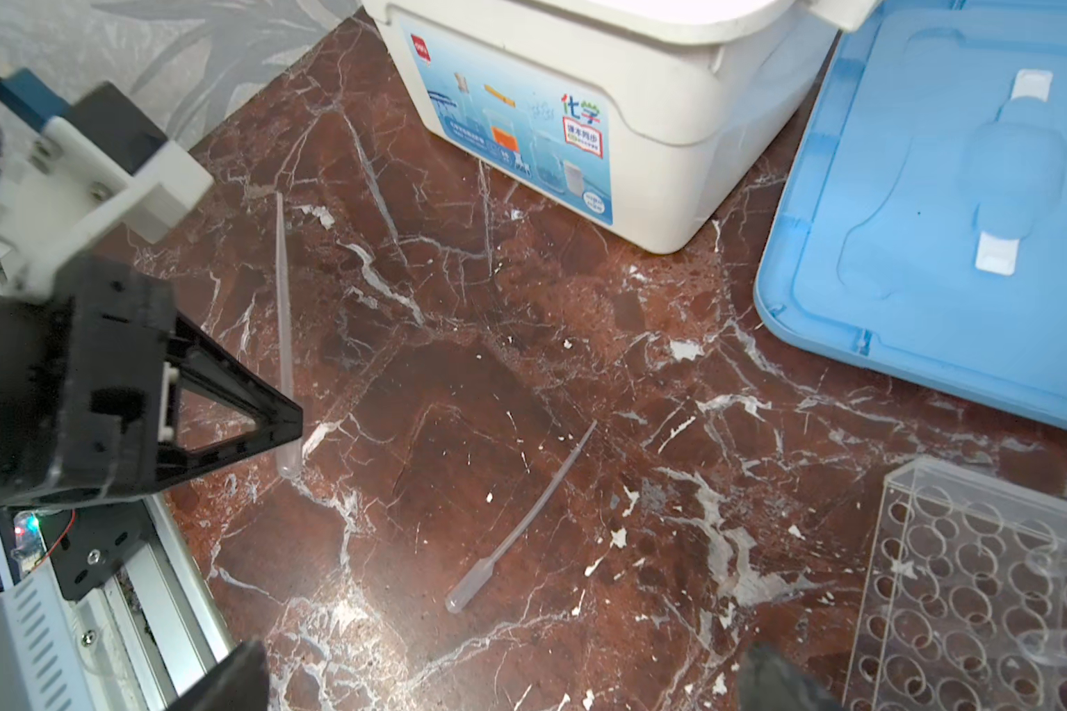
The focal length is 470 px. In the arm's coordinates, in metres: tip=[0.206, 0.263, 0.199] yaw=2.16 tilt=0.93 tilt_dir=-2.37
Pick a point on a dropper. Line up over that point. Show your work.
Dropper: at (282, 320)
Where the gripper would land: (571, 641)
Gap right in the image ≈ -0.227 m
Gap up in the image ≈ 0.231 m
Image right, in the arm's axes = (cos(yaw), sin(yaw)) = (cos(2.16), sin(2.16)) = (-0.556, 0.831)
Image up, in the arm's axes = (-sin(yaw), cos(yaw)) = (-0.831, -0.556)
Move = gap right × image right + gap up × image up = -0.227 × (-0.556, 0.831) + 0.231 × (-0.831, -0.556) = (-0.066, -0.317) m
Goal = tip + move = (0.206, 0.263) + (-0.066, -0.317) = (0.140, -0.054) m
Length of the move = √((-0.066)² + (-0.317)²) = 0.324 m
Lined up already (within 0.02 m)? 0.324 ≥ 0.02, so no
